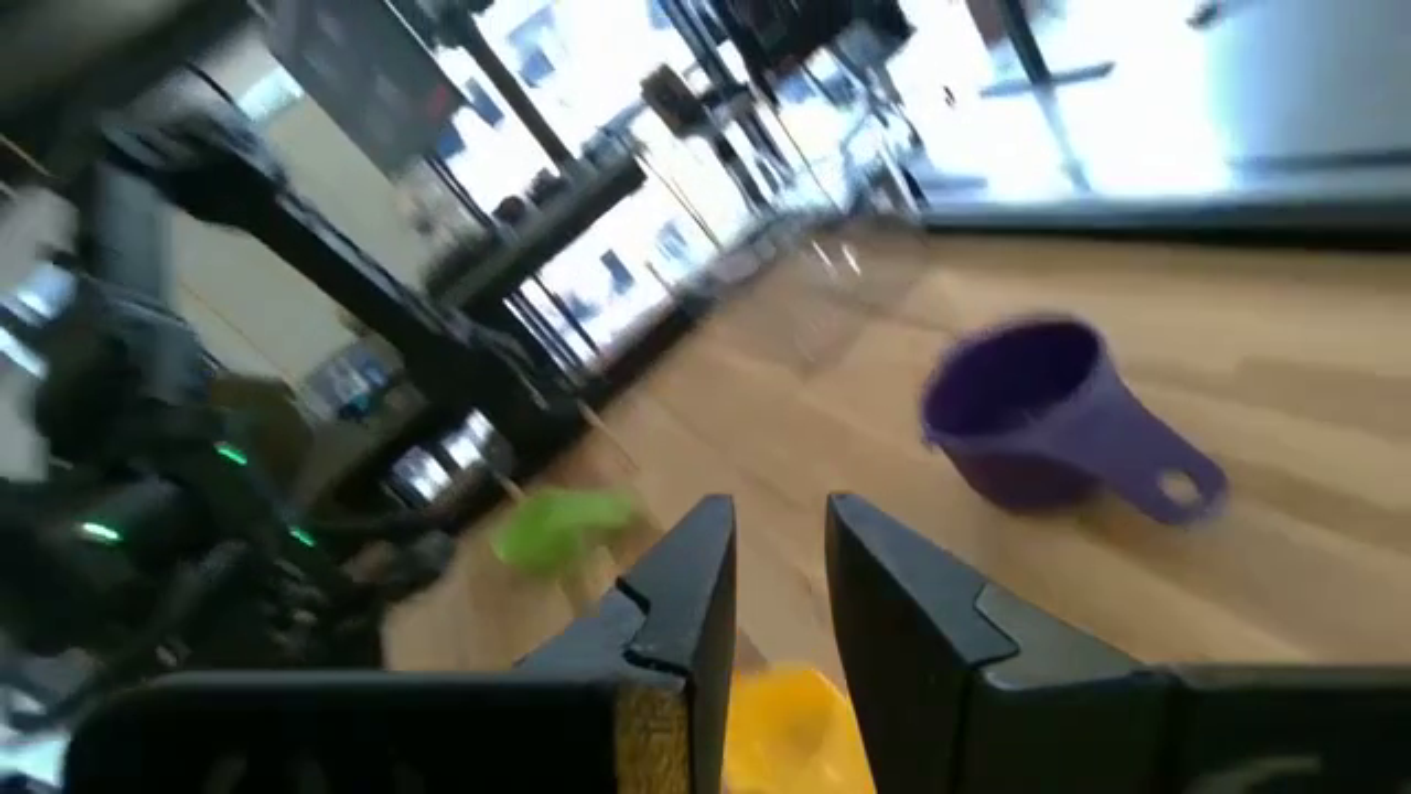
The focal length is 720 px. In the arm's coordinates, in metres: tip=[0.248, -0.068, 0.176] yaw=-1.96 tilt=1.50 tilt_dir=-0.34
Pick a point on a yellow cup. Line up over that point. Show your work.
Yellow cup: at (785, 739)
Spot straight below the gripper: below the image
Offset right in the image ~ -0.098 m
Offset up in the image ~ 0.119 m
Image right, in the arm's axes = (cos(yaw), sin(yaw)) = (cos(-1.96), sin(-1.96)) = (-0.379, -0.925)
Image up, in the arm's axes = (-sin(yaw), cos(yaw)) = (0.925, -0.379)
Move = offset right * image right + offset up * image up = -0.098 * (-0.379, -0.925) + 0.119 * (0.925, -0.379) = (0.147, 0.046) m
Target = tip + move = (0.248, -0.068) + (0.147, 0.046) = (0.395, -0.022) m
Length of the move = sqrt(0.147**2 + 0.046**2) = 0.154 m
Lined up to begin with (within 0.02 m)? 0.154 >= 0.02, so no
